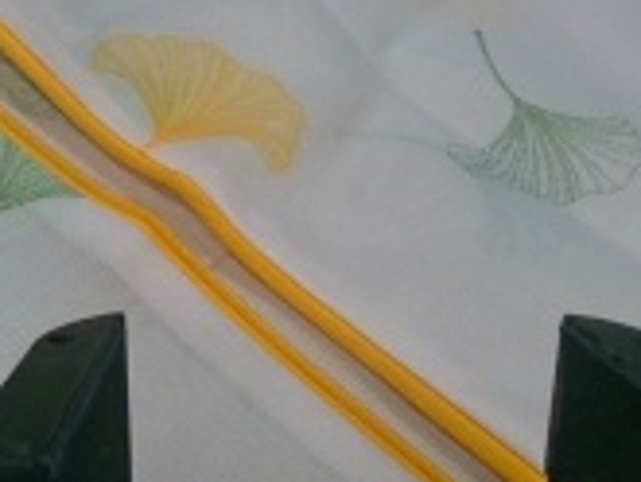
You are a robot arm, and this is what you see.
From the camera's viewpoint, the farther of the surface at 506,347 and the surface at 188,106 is the surface at 188,106.
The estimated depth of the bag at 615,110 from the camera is twenty-four centimetres.
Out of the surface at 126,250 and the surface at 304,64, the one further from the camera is the surface at 304,64.
